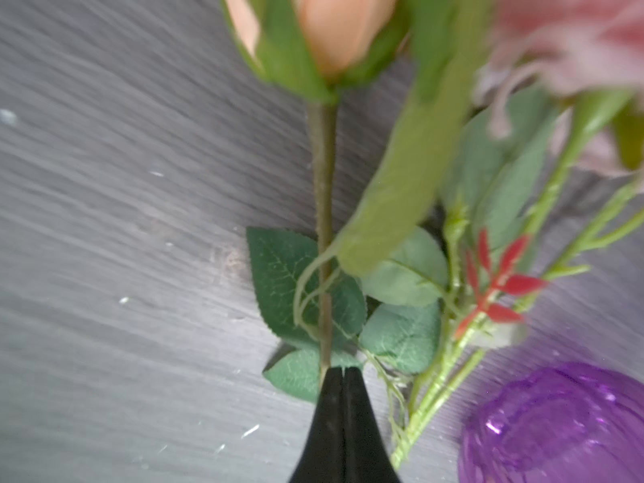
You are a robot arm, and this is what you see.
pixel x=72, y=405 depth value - 12 centimetres
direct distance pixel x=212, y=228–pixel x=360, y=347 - 7 centimetres
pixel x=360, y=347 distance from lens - 11 centimetres
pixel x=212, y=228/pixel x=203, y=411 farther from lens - pixel x=203, y=411
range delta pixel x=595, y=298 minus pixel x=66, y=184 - 3 centimetres
